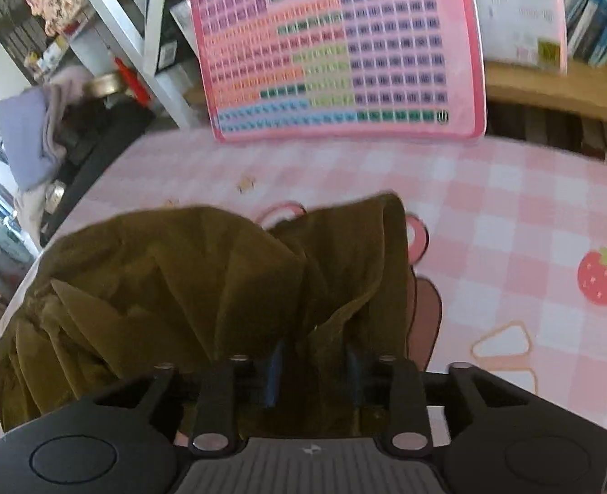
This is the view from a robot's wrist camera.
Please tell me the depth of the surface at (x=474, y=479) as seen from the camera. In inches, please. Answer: 1.6
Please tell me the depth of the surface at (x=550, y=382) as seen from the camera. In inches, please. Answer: 4.9
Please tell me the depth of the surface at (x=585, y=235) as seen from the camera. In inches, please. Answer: 6.2
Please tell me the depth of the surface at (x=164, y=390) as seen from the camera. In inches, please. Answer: 2.9
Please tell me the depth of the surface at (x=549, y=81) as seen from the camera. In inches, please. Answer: 7.7
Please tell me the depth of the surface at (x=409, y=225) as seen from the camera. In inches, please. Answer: 8.6
